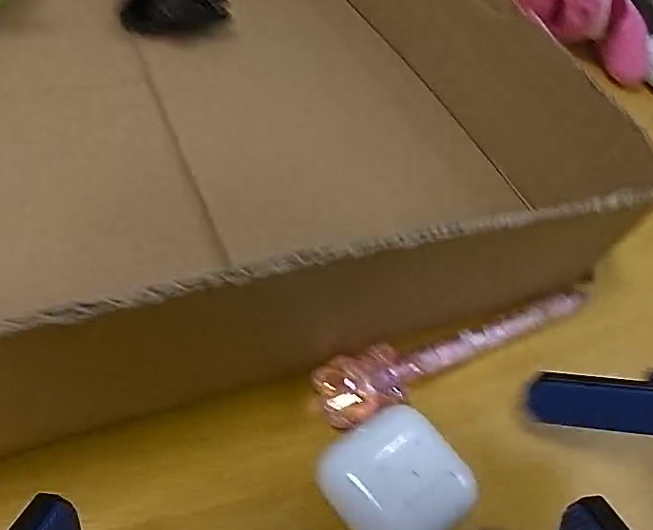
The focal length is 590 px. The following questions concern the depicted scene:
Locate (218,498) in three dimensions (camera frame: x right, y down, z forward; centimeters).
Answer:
(-3.1, 6.5, 15.2)

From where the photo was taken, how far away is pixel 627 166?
0.24 metres

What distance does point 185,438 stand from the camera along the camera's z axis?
0.530ft

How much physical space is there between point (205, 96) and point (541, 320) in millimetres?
182

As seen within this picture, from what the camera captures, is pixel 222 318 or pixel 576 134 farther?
pixel 576 134

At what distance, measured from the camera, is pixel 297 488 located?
162 mm

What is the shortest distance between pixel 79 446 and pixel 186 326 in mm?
68

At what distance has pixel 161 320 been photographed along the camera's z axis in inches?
4.08

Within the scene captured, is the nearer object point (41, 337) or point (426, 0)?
point (41, 337)

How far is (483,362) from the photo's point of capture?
0.709ft

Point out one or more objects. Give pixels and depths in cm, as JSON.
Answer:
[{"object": "pink glittery wand", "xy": [444, 351], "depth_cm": 20.1}, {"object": "cardboard box", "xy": [101, 330], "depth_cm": 9.6}, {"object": "white earbud case", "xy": [394, 487], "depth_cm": 15.6}]

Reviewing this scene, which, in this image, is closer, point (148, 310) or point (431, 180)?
point (148, 310)

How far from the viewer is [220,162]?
238 mm

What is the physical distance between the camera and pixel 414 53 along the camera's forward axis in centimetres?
34.6

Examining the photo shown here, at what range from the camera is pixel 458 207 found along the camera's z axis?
0.884 ft

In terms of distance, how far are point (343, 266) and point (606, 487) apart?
0.15 m

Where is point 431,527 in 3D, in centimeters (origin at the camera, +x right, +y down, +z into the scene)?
(3.0, 7.4, 15.3)

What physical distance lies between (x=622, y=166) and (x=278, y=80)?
0.17 m
